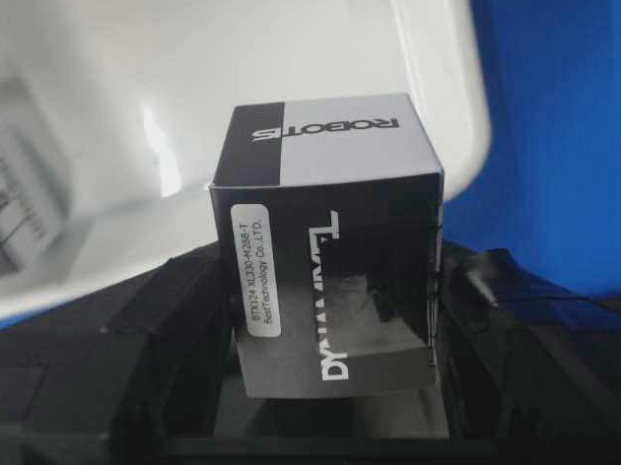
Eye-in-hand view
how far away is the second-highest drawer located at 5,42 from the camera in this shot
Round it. not in the image
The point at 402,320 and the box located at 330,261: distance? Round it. 2 centimeters
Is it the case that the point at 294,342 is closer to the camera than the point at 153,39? yep
